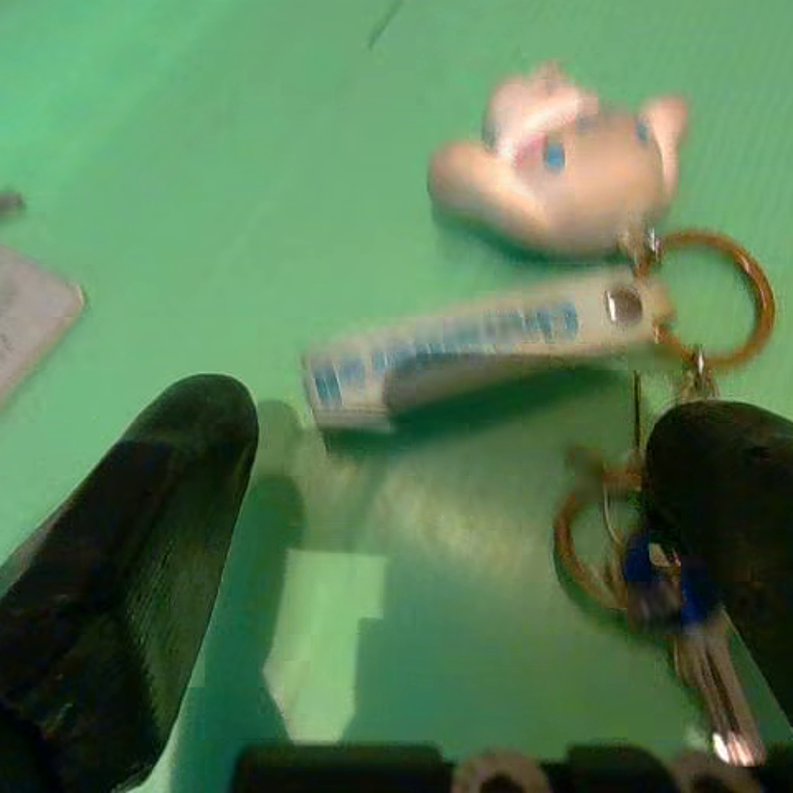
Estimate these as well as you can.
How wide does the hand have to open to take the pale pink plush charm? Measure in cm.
about 3.2 cm

